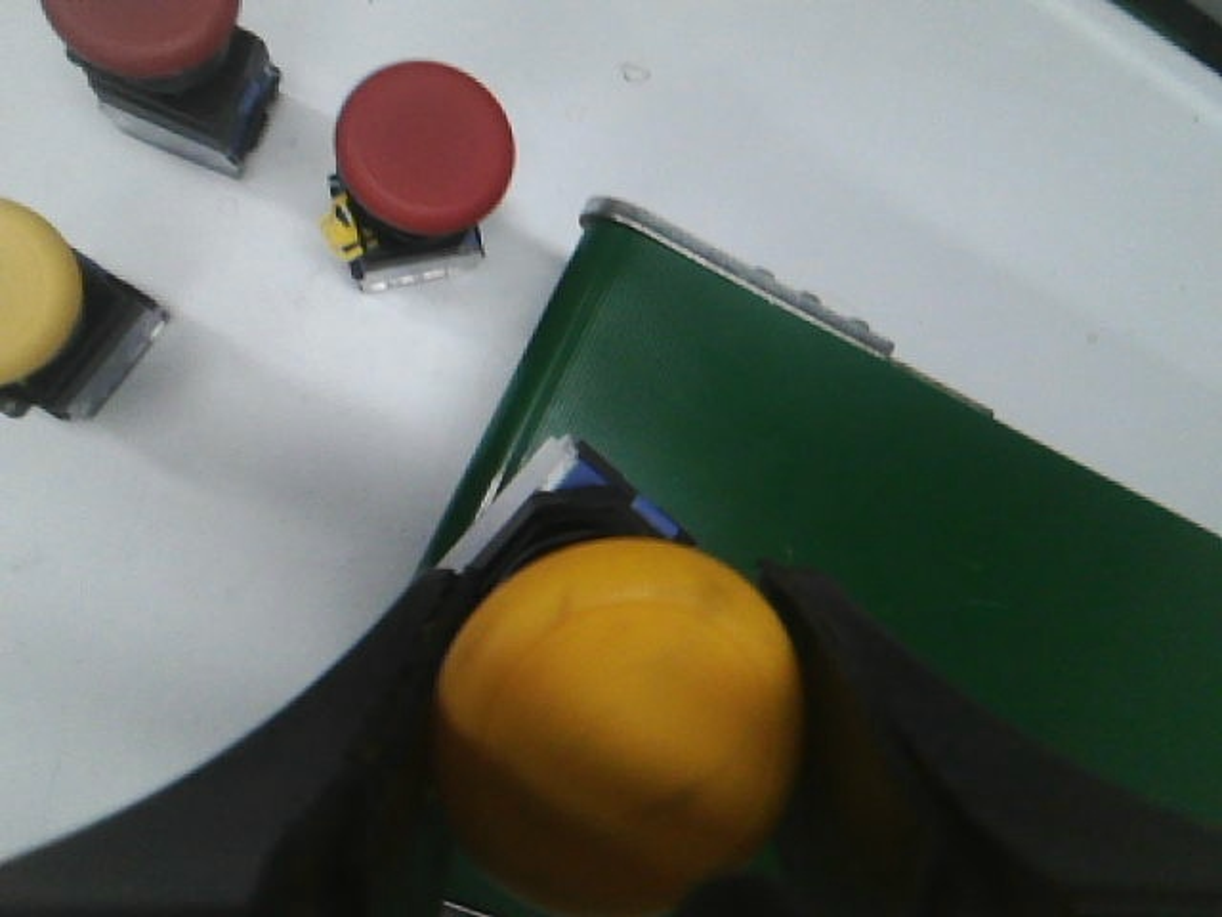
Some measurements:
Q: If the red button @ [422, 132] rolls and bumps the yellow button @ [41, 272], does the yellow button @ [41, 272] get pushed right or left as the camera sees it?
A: left
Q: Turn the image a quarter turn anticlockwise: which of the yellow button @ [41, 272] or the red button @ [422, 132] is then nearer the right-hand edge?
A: the yellow button
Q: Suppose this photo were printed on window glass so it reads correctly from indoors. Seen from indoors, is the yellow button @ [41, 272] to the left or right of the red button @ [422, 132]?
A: left
